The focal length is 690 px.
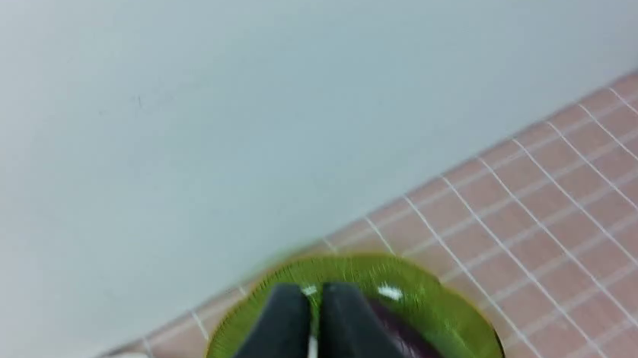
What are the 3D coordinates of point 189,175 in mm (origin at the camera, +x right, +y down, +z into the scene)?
(-89, -2, 468)

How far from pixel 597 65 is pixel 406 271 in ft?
0.97

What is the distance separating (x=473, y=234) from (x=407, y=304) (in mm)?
111

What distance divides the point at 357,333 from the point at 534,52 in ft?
1.83

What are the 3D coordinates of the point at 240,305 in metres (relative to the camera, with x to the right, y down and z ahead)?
(-0.068, 0.110, 0.593)

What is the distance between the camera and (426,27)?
49.1 cm

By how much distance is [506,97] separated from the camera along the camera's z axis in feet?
2.10

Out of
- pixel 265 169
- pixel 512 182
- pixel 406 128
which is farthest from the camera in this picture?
pixel 512 182

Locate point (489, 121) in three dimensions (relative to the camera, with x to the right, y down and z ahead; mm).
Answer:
(162, -55, 659)

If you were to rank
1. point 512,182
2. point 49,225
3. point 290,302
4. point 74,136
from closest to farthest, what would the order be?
1. point 290,302
2. point 74,136
3. point 49,225
4. point 512,182

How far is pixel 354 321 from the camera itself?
0.10 metres

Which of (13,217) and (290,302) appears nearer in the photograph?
(290,302)

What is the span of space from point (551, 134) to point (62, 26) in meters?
0.55

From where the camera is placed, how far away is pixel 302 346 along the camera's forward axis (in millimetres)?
93

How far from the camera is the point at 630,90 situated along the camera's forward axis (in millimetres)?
774

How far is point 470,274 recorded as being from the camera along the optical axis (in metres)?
0.64

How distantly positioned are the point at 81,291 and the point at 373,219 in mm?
286

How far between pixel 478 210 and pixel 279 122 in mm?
280

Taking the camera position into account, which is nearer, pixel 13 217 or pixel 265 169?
pixel 13 217

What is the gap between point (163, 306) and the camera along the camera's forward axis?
0.58 meters

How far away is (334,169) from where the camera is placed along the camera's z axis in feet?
1.86

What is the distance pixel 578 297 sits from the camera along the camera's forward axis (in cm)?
62.4

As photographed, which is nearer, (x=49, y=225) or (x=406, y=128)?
(x=49, y=225)
